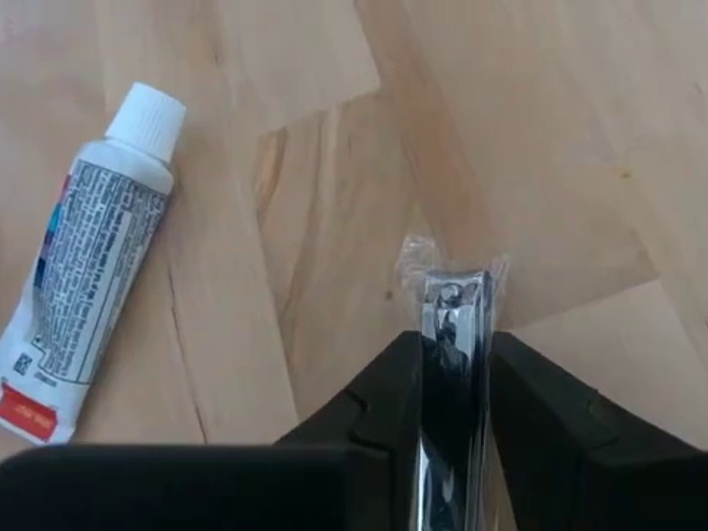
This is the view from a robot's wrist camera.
[request] open gripper how much for the white toothpaste tube?
A: 0.5 in
B: 1.8 in
C: 1.0 in
[reply] C
[request] Estimate the camera's range to the white toothpaste tube.
A: 5.0 in
B: 2.9 in
[reply] A
[request] Please tell me how long the white toothpaste tube is.
A: 3.9 in
B: 8.1 in
[reply] A
